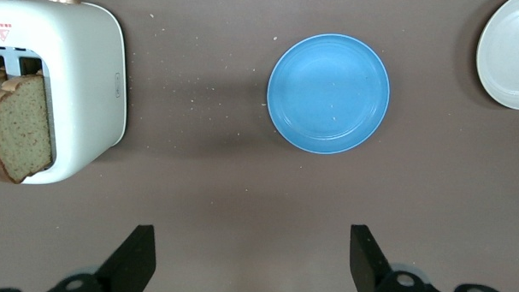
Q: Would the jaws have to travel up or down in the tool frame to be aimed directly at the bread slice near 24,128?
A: up
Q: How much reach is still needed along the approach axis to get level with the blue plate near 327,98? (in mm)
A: 398
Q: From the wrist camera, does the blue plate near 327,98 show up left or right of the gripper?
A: right
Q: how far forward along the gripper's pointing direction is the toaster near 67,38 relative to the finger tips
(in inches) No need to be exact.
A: 9
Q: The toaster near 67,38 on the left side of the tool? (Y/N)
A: Y
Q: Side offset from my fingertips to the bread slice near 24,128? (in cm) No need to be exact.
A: left by 26
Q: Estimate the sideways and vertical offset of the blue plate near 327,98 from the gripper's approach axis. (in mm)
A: right by 99; up by 41
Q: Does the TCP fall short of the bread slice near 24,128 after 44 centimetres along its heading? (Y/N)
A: N
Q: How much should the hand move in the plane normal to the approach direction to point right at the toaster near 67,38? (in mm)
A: left by 230; up by 122
